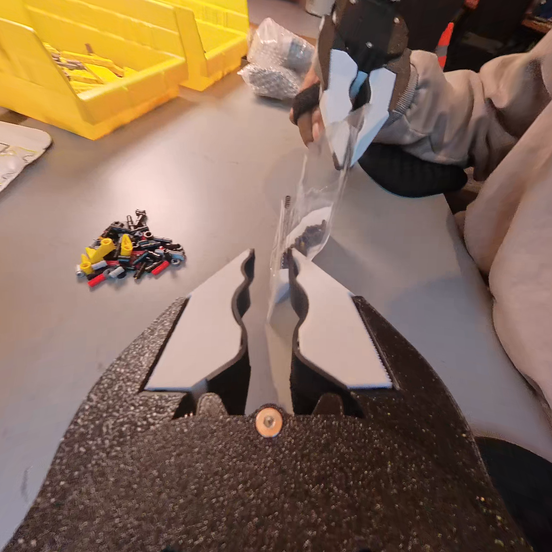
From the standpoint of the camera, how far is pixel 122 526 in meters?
0.038

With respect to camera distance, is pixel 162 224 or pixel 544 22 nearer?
pixel 162 224

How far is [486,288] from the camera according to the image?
0.257 metres

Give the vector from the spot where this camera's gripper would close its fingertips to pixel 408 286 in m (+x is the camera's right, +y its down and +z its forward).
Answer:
(0.138, 0.026, 0.089)

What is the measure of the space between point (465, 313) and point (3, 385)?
374 mm

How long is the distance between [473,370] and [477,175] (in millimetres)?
332

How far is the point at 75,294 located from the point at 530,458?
345 mm

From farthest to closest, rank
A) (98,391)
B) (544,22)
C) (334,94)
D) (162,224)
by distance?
1. (544,22)
2. (162,224)
3. (334,94)
4. (98,391)

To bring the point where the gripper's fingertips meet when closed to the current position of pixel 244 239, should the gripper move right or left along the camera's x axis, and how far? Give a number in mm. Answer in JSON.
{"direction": "left", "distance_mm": 33}

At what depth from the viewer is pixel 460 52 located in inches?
93.36

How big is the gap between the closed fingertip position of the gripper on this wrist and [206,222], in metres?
0.128

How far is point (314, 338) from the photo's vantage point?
78 mm

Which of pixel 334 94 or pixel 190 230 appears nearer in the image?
pixel 334 94

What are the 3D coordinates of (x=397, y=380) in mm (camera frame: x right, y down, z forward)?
(34, 29, 65)

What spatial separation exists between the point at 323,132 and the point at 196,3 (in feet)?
1.782

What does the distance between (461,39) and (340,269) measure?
3.670 meters

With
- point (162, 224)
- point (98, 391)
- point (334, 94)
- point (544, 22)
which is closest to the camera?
point (98, 391)

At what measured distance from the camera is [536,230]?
0.213 m

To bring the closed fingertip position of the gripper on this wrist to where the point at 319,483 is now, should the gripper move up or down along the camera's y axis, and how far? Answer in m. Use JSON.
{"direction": "down", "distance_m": 0.053}

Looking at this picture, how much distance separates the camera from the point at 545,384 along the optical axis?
7.20 inches

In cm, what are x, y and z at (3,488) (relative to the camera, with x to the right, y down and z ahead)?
(-14.3, 11.1, 12.1)

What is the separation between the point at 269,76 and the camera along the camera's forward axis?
1.314 ft

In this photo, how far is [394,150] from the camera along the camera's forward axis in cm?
36.2

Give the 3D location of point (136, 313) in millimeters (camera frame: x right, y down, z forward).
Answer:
(-110, 30, 183)

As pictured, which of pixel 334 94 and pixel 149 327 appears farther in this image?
pixel 334 94

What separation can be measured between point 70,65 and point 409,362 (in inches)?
23.82

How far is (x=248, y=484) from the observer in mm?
43
